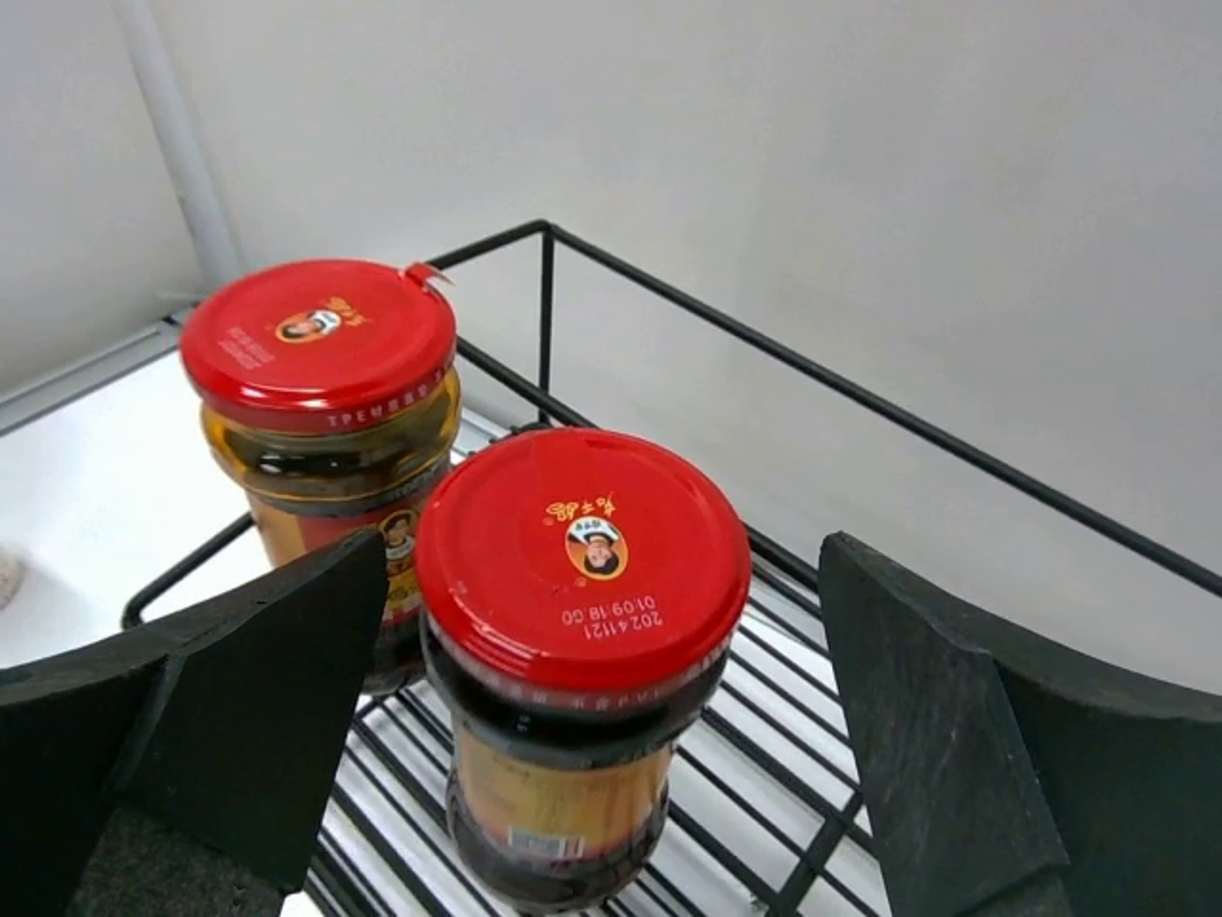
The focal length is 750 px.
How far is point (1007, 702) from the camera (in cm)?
7.4
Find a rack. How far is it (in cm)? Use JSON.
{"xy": [766, 835], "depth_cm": 36.9}
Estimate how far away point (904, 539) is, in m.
0.426
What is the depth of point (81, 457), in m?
0.508
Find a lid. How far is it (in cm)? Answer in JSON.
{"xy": [308, 344], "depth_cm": 18.0}
